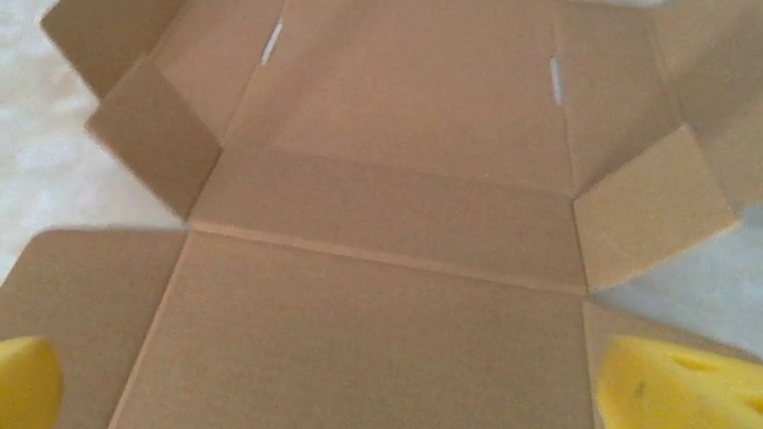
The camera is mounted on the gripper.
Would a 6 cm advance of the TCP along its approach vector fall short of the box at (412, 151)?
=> yes
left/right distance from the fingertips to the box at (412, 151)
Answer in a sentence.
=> The lateral move that lines the hand up with the box at (412, 151) is 3.7 cm to the right.
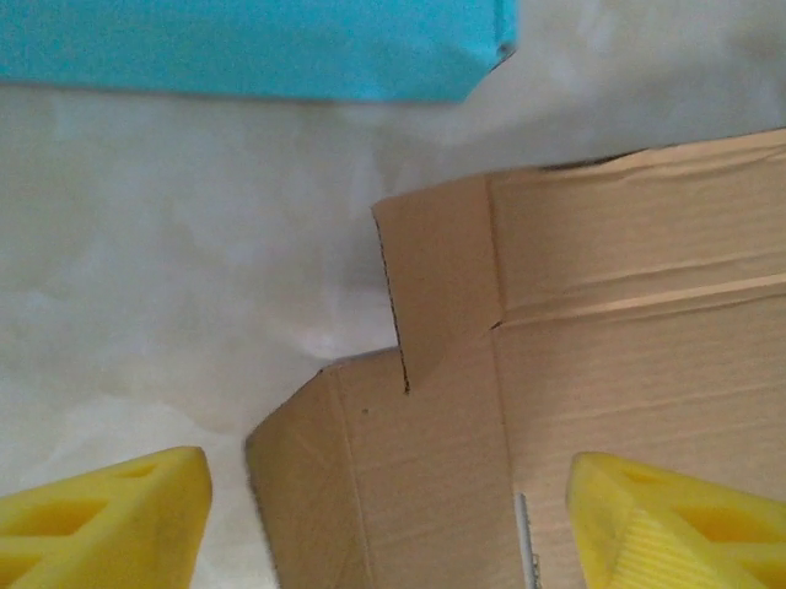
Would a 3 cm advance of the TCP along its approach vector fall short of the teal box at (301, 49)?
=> yes
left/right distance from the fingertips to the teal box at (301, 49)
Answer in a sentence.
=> The lateral move that lines the hand up with the teal box at (301, 49) is 2.0 cm to the left.
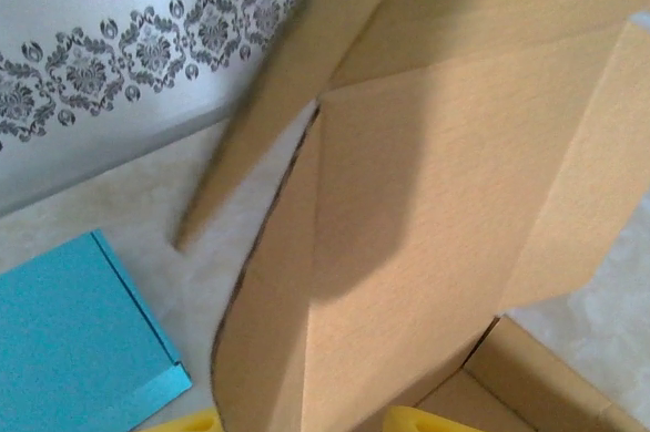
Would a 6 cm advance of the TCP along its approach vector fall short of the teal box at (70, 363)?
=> yes
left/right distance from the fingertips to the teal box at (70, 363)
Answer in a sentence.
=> The lateral move that lines the hand up with the teal box at (70, 363) is 14.0 cm to the left.
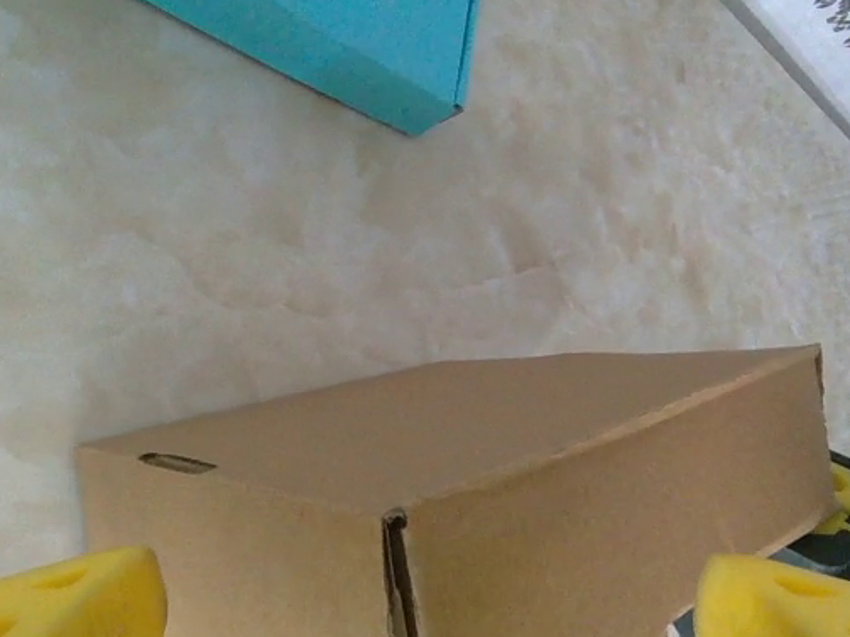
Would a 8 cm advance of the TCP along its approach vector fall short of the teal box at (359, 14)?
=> yes
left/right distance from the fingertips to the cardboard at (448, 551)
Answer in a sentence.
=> The lateral move that lines the hand up with the cardboard at (448, 551) is 0.3 cm to the right.
